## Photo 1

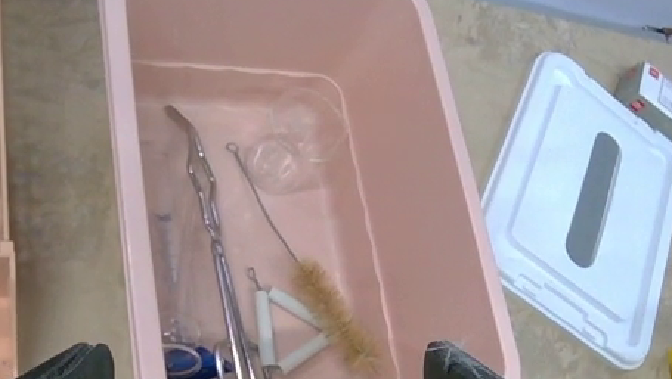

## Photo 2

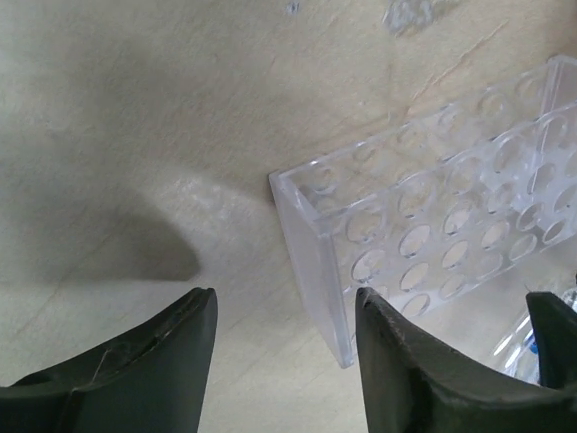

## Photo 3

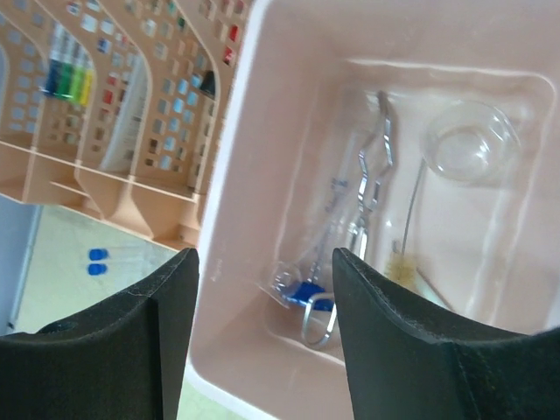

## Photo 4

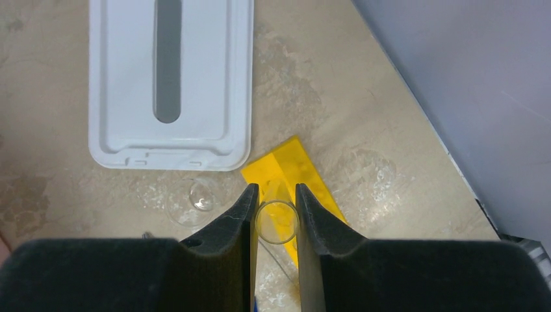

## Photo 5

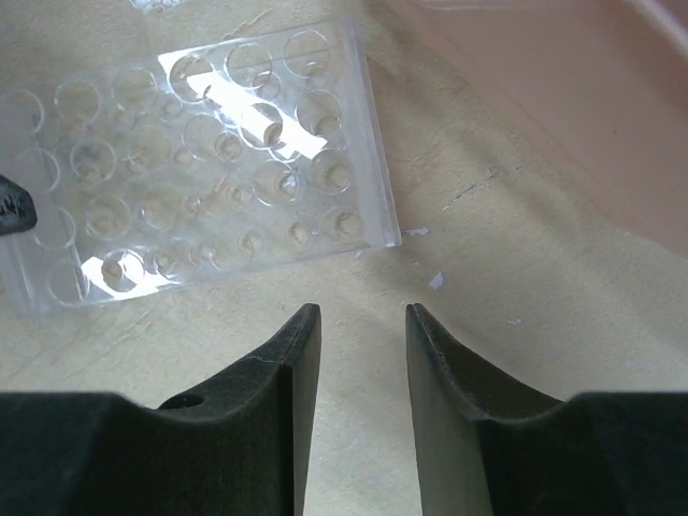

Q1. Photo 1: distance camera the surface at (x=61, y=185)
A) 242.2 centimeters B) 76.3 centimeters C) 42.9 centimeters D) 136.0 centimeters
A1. C

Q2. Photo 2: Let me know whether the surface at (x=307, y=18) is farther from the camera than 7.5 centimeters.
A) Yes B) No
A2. A

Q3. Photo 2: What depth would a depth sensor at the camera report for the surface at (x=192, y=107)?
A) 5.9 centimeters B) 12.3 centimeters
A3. B

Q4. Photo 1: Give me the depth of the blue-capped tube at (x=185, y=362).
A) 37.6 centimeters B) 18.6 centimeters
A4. A

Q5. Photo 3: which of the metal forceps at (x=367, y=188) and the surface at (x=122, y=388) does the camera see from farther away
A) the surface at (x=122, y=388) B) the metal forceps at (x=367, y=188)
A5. B

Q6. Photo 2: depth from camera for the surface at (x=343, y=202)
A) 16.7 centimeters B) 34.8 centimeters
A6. A

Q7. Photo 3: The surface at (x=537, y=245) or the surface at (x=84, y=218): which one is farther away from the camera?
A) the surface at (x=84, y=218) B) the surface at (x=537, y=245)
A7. A

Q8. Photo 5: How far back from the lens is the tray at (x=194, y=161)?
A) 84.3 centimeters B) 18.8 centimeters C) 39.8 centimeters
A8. B

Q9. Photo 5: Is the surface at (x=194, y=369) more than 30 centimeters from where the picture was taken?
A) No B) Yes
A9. A

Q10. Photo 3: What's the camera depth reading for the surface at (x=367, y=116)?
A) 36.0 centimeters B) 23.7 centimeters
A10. A

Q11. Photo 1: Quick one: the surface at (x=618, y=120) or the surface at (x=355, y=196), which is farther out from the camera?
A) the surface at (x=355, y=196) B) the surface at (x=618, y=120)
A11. B

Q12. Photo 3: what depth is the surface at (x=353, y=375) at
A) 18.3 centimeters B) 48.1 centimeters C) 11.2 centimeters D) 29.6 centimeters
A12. C

